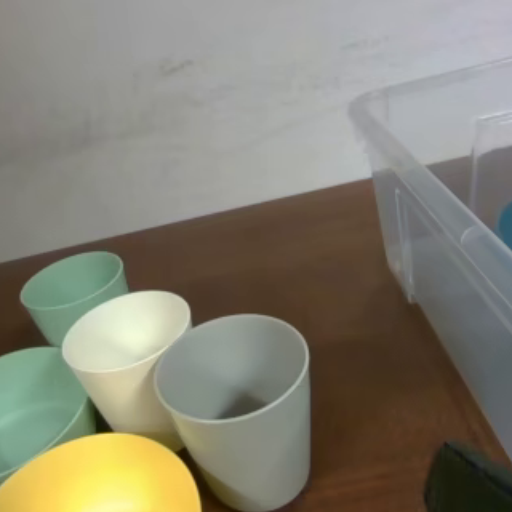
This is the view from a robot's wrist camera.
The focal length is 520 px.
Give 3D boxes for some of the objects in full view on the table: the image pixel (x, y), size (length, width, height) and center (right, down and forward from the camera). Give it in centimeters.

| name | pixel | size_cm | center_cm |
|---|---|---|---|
| gray cup | [234, 389] | [7.3, 7.3, 8.5] | [-0.3, 8.7, 26.6] |

